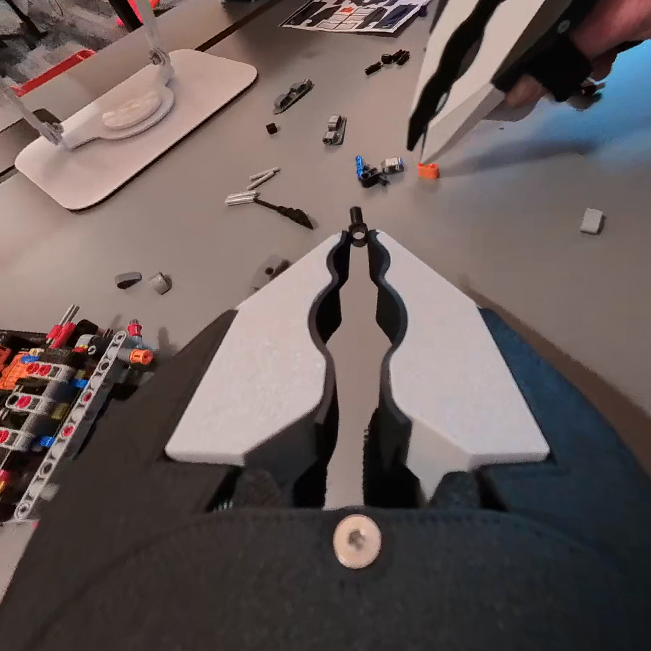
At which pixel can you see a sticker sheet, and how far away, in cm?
(368, 1), 39.1 cm

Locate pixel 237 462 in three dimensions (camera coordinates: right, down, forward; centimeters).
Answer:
(-1.4, 2.1, 6.8)

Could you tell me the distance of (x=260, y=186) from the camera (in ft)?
0.953

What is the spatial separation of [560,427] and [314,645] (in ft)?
0.162

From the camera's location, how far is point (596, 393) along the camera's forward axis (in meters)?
0.166

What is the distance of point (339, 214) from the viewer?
25.5cm

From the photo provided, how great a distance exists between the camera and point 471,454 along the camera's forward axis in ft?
0.212

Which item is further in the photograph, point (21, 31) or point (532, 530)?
point (21, 31)

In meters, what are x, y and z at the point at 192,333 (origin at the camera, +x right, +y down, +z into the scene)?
(-0.078, 0.002, 0.243)

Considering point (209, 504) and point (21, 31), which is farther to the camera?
point (21, 31)

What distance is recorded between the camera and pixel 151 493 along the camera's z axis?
0.213ft

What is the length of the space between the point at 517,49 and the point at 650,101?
5.79 inches

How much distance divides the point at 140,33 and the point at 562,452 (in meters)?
0.681

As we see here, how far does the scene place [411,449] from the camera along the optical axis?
7.2 cm

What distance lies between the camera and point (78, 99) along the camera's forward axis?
0.448 meters

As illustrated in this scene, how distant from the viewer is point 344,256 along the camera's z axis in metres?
0.124

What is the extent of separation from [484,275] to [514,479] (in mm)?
165

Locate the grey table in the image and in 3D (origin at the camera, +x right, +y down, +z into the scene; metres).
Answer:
[646, 312], at (0.156, -0.007, 0.172)
